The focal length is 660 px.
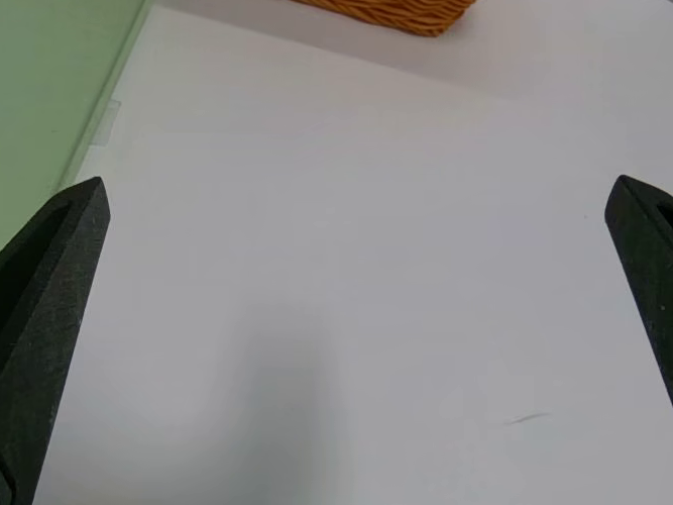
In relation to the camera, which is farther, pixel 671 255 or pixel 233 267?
pixel 233 267

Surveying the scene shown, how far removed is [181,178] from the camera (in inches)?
11.38

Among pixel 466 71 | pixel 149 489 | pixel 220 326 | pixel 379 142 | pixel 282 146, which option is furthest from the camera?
pixel 466 71

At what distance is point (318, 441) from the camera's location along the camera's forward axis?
0.780ft

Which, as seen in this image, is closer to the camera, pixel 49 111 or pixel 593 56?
pixel 49 111

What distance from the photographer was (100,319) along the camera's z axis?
239 millimetres

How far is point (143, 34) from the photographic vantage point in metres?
0.338

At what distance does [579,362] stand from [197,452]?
0.171 metres

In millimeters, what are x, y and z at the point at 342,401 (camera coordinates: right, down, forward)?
(2, 56, 250)

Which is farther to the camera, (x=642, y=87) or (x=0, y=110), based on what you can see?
(x=642, y=87)

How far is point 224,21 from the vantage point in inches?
14.36

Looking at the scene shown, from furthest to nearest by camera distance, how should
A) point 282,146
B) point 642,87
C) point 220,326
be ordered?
point 642,87 > point 282,146 > point 220,326

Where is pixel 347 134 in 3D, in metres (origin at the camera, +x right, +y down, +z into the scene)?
(0.005, -0.061, 0.339)

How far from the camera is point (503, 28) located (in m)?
0.448

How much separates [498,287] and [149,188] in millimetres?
164

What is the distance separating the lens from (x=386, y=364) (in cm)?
26.5

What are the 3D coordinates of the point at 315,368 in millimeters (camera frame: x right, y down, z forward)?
(-9, 44, 254)

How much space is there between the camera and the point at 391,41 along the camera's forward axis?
40.0 cm

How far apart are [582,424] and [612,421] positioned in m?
0.015

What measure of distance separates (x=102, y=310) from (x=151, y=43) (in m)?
0.163

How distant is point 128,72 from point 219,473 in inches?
7.95

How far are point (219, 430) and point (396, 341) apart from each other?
0.082 meters

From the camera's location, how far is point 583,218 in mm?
353
